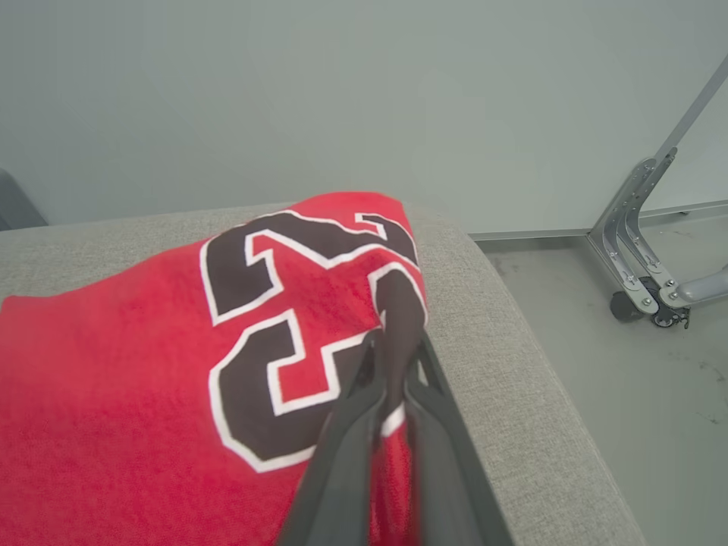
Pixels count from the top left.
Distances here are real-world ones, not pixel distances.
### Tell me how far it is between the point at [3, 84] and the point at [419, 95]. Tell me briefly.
About 477mm.

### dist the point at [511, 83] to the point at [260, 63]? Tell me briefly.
Around 330mm, point to point.

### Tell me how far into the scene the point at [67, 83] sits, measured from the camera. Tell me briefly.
Depth: 438mm.

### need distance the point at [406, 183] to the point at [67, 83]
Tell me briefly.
About 446mm apart.

